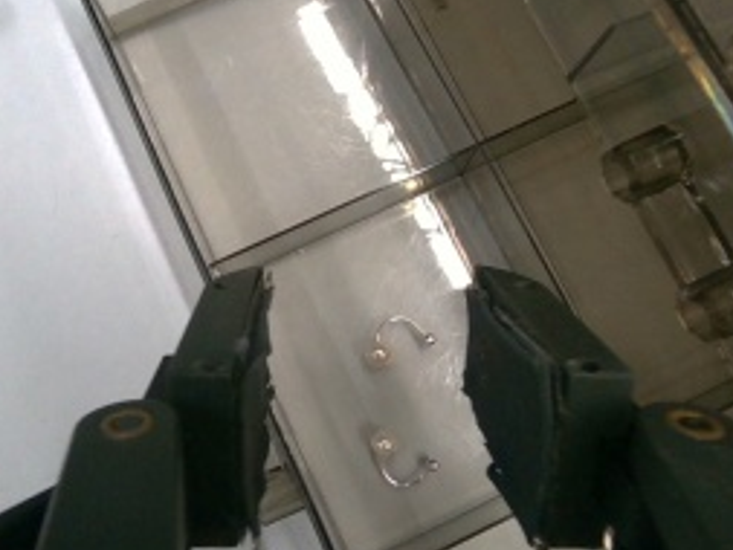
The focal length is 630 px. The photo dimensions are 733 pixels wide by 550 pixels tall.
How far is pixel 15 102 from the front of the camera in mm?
155

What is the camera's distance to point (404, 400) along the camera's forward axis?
0.484 ft

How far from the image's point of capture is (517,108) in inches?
6.52

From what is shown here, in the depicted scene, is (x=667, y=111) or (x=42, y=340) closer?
(x=667, y=111)

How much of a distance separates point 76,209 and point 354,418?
8.5 centimetres

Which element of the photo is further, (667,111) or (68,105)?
(68,105)

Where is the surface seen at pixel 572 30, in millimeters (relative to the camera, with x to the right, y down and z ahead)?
(39, -46, 123)

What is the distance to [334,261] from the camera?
0.501 feet

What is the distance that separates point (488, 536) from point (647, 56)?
4.07 inches

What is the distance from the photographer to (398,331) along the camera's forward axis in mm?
151

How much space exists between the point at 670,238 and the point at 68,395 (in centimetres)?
12.8

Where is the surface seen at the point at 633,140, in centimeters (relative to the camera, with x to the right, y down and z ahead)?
(4.3, -2.2, 10.7)

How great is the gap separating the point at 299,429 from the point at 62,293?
0.215 feet

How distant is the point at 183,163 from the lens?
0.507 ft

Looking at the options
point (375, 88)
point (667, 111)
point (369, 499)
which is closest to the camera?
point (667, 111)

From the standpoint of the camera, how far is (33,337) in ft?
0.467

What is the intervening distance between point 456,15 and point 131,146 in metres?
0.092

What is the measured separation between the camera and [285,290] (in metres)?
0.150

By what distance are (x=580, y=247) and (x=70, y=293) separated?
0.124 meters

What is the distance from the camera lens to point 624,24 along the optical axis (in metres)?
0.109

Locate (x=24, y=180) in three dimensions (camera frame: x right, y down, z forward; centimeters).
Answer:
(-8.5, -2.4, 15.1)

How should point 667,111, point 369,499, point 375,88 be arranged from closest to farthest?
point 667,111 → point 369,499 → point 375,88

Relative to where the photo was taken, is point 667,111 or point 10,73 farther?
point 10,73
